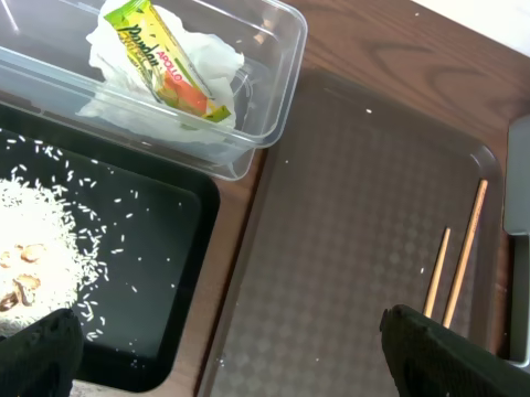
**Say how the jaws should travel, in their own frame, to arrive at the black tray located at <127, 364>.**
8.8 cm to the left, then 19.3 cm down, then 14.4 cm forward

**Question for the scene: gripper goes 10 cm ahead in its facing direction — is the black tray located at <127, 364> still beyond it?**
Yep

